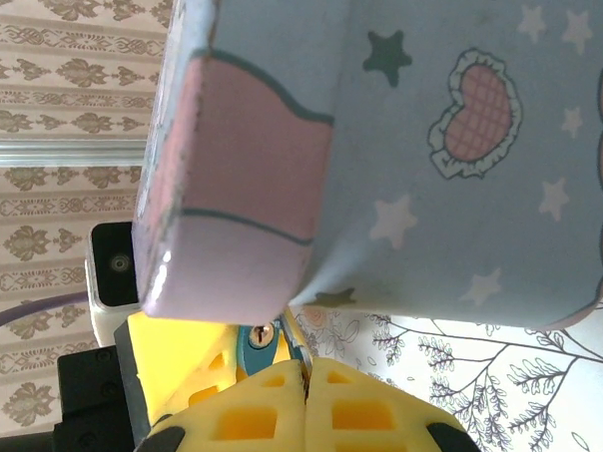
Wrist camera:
Question: What's the distance to the point at (x=362, y=363) from the camera position?
(A) 346 mm (B) 198 mm (C) 1057 mm (D) 605 mm
Answer: B

Question: What's the camera's distance to the point at (x=64, y=167)?
(A) 361 mm (B) 785 mm (C) 166 mm
Answer: B

Question: how far away is the point at (x=287, y=451) from the point at (x=291, y=421)
Answer: 8 mm

